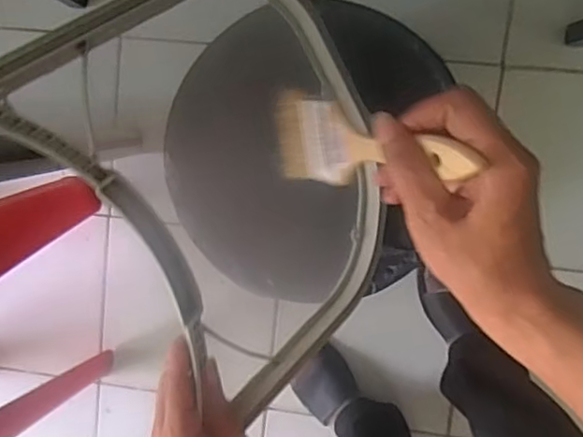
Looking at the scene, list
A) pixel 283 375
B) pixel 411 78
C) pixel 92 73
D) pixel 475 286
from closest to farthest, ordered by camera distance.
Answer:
pixel 475 286
pixel 283 375
pixel 411 78
pixel 92 73

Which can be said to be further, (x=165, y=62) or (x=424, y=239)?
(x=165, y=62)

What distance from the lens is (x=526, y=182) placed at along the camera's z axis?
29.8cm

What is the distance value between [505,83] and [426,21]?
0.506 feet

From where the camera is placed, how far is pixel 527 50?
0.92 m

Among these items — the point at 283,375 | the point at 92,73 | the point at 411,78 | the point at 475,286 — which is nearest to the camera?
the point at 475,286

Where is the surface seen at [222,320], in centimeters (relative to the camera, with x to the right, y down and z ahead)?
(-11.8, 16.7, 97.2)

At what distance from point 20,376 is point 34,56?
36.54 inches

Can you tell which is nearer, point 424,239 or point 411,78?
point 424,239

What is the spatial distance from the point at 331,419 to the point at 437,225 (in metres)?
0.74

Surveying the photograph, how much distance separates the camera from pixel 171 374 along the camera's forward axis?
0.41 metres

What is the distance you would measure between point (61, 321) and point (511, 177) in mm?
1017

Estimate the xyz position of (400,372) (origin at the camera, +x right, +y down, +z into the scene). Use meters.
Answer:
(0.177, 0.259, 1.029)

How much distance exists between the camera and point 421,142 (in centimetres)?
32.1

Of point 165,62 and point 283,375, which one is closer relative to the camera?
point 283,375

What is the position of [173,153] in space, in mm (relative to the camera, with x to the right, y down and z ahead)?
(-134, -72, 648)

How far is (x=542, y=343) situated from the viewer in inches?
11.89

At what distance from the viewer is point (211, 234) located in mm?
664

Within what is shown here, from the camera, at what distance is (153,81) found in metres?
0.99

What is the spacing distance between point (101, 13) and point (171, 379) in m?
0.26

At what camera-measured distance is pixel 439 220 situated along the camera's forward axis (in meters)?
0.31

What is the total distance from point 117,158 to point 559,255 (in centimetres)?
72.7

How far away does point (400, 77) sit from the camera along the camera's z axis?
631mm
